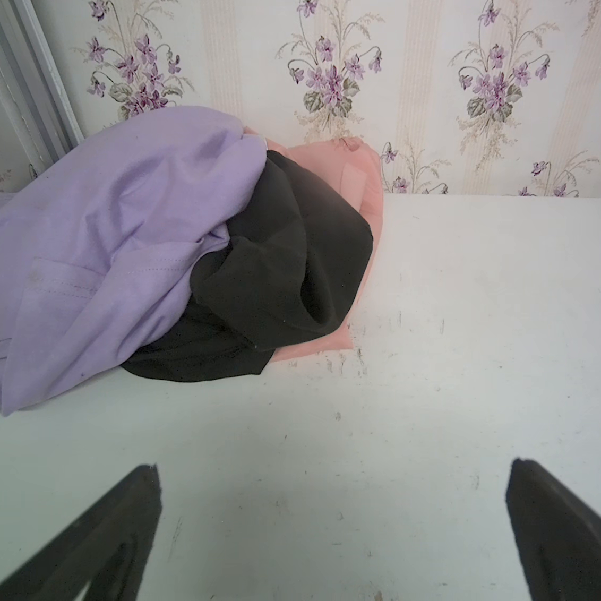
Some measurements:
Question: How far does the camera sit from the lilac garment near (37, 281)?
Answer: 225 mm

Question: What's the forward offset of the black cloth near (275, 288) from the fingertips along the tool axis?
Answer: 110 mm

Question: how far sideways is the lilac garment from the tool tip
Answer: 186 mm to the left

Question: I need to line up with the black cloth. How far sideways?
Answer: 31 mm to the left

